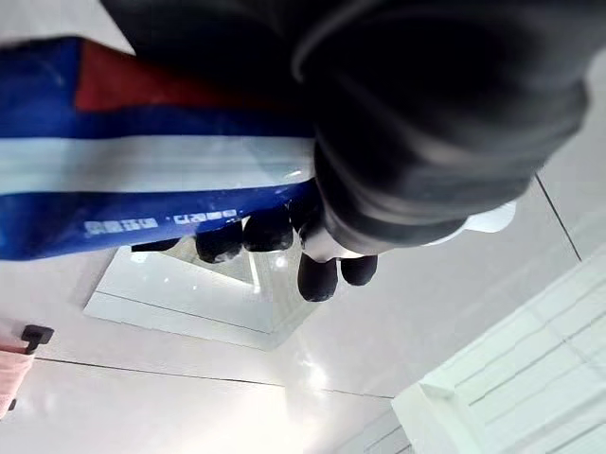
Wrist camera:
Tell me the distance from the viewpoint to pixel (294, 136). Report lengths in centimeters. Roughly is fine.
8cm
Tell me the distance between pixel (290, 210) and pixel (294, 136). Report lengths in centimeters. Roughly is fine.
4cm
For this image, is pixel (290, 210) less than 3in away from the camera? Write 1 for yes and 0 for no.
0
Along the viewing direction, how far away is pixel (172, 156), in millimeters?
61mm
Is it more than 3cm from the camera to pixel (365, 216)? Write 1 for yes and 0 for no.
1
